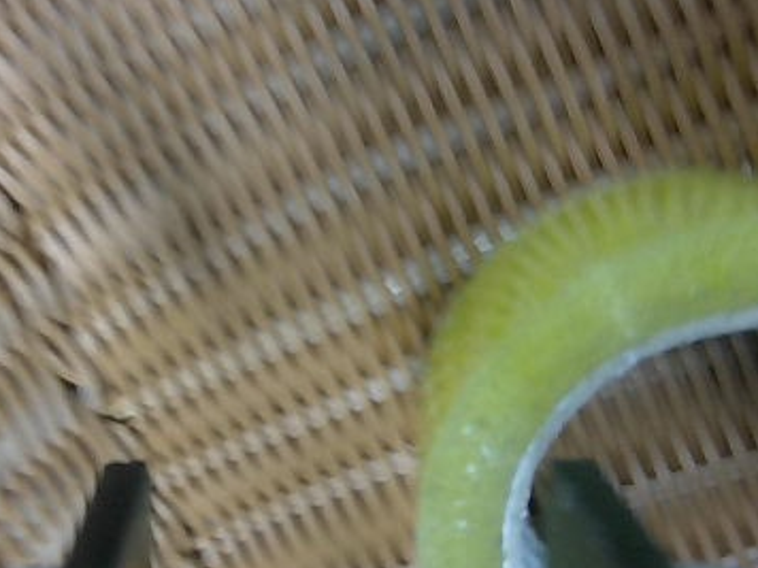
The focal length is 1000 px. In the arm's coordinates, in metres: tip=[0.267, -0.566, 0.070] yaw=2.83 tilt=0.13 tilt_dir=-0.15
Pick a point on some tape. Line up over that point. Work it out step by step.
Tape: at (648, 266)
Going straight down, the gripper lands at: (374, 367)
Error right in the image ~ 0.046 m
Error up in the image ~ 0.037 m
Image right, in the arm's axes = (cos(yaw), sin(yaw)) = (cos(2.83), sin(2.83)) = (-0.952, 0.307)
Image up, in the arm's axes = (-sin(yaw), cos(yaw)) = (-0.307, -0.952)
Move = error right * image right + error up * image up = 0.046 * (-0.952, 0.307) + 0.037 * (-0.307, -0.952) = (-0.055, -0.021) m
Target = tip + move = (0.267, -0.566) + (-0.055, -0.021) = (0.212, -0.587) m
Length of the move = sqrt((-0.055)**2 + (-0.021)**2) = 0.059 m
Lined up before the move (within 0.02 m)? 0.059 >= 0.02, so no
